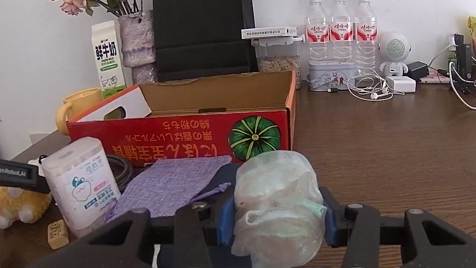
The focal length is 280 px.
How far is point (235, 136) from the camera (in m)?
0.306
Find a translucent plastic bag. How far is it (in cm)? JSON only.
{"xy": [280, 226], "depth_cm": 10.2}
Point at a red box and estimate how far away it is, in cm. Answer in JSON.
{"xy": [242, 116], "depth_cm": 29.6}
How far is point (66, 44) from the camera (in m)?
0.813
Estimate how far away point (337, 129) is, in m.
0.416
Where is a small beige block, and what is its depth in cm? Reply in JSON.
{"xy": [57, 229], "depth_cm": 19.7}
